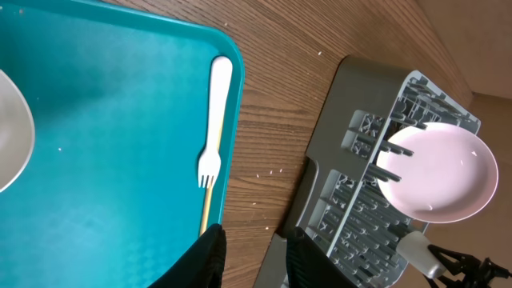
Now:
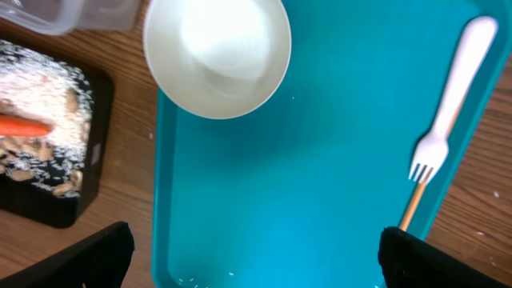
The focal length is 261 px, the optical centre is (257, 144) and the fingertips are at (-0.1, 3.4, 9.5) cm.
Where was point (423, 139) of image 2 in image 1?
[202, 156]
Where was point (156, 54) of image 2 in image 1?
out of view
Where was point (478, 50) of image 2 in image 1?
[225, 83]
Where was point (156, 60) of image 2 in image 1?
out of view
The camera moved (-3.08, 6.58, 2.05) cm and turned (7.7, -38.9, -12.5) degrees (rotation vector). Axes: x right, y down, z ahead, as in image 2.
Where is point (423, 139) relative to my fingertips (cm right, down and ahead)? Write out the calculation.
Same point in image 1: (202, 156)
Lens distortion: small
With the camera's turn undone = (202, 156) rotated by (-7.7, 38.9, 12.5) degrees = (383, 203)
Parallax in y = 203 − 139 = 64 px
Pixels from centre = 203 − 144 = 59 px
Depth = (focal length × move down − pixels from centre × move ahead) ÷ parallax = (261 × 6.58 − 59 × 2.05) ÷ 64 = (1717.38 − 120.95) ÷ 64 = 1596.43 ÷ 64 = 24.9 cm
Right of the camera ≈ 16.0 cm
Down from the camera ≈ -0.5 cm
From the fingertips = (right, down, depth) − fingertips = (16.0, -0.5, 24.9) − (-0.1, 3.4, 9.5) = (16.1, -3.9, 15.4) cm
Between the fingers? no
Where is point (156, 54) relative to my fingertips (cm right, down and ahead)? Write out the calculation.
Same point in image 1: out of view, so can't triangulate
Estimated depth ≈ 21.2 cm
Right of the camera = (x − centre x) × depth ÷ focal length = (156 − 257) × 21.2 ÷ 261 = -8.2 cm
Down from the camera = (y − centre y) × depth ÷ focal length = (54 − 144) × 21.2 ÷ 261 = -7.3 cm
From the fingertips = (right, down, depth) − fingertips = (-8.2, -7.3, 21.2) − (-0.1, 3.4, 9.5) = (-8.1, -10.7, 11.7) cm
Between the fingers? no
